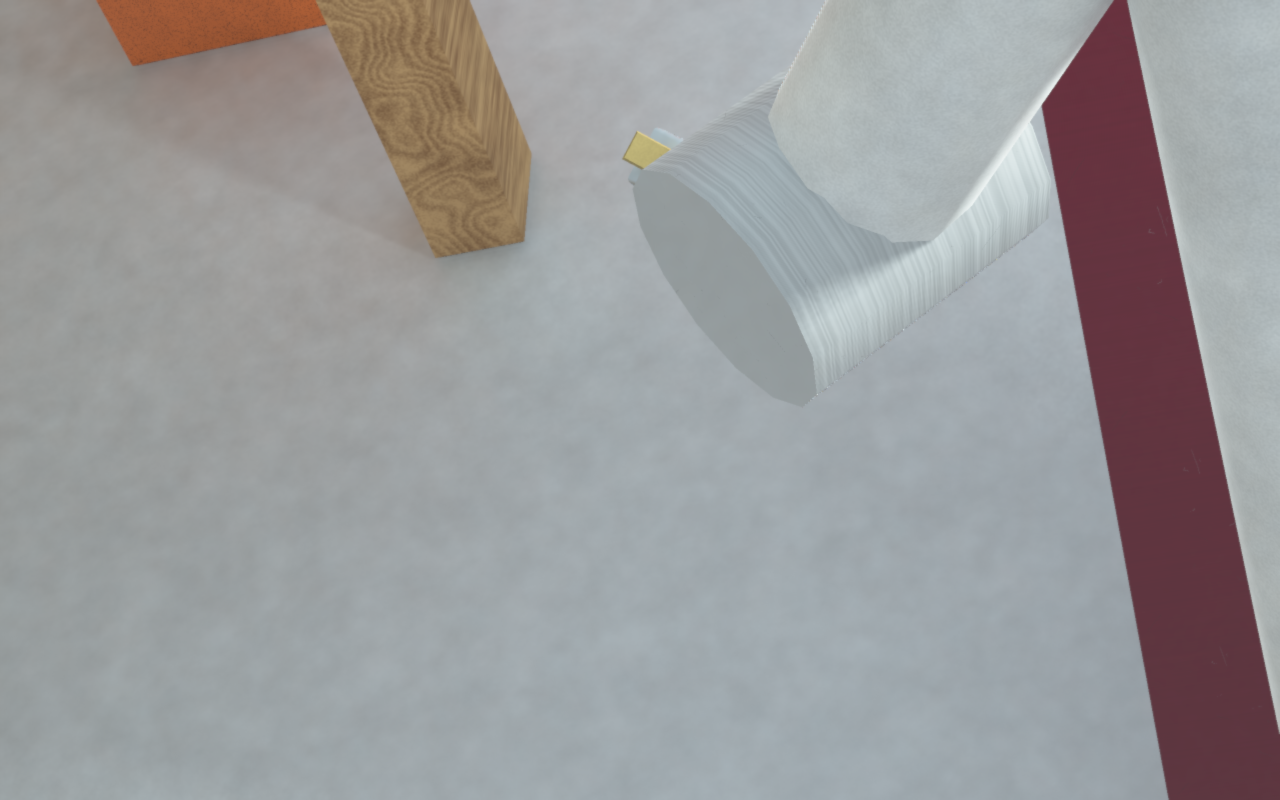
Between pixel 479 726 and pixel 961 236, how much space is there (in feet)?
4.786

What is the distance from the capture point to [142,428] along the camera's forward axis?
236.5cm

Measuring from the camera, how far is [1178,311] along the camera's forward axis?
3.817 feet

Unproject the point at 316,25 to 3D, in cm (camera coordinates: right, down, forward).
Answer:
(-40.3, -46.6, 277.9)

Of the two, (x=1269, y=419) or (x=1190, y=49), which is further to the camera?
(x=1269, y=419)

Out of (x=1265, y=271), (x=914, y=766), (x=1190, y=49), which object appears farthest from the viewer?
(x=914, y=766)

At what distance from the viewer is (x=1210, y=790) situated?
1489 mm

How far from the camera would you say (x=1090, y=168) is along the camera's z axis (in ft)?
3.587

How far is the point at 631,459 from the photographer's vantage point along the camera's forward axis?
2144 mm

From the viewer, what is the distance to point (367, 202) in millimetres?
2521

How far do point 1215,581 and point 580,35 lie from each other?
1465 mm

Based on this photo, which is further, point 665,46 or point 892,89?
point 665,46

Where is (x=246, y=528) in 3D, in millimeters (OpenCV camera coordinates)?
(-392, 128, 2222)

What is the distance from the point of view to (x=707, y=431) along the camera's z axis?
2.142 metres

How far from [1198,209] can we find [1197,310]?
0.042 meters

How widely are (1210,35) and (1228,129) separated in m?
0.025

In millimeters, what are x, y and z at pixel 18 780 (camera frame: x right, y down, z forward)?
(-579, 354, 2078)

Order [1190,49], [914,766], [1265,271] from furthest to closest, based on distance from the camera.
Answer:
[914,766], [1265,271], [1190,49]

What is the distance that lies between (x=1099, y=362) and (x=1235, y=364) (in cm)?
66.1

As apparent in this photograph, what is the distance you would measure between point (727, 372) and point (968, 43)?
1690 mm

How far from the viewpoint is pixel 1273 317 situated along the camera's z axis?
519 mm

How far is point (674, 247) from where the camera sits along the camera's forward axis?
598 mm
